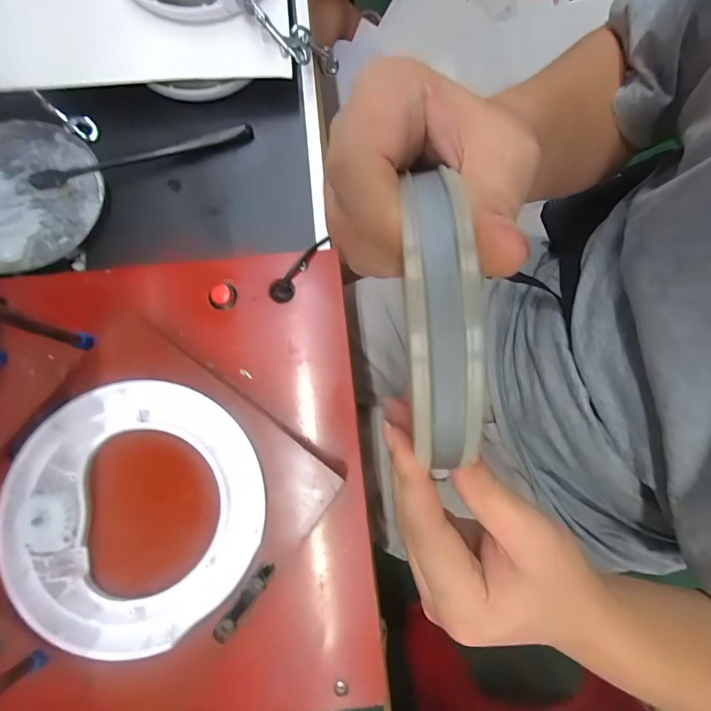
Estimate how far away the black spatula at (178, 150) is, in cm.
31.5
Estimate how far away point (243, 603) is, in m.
0.20
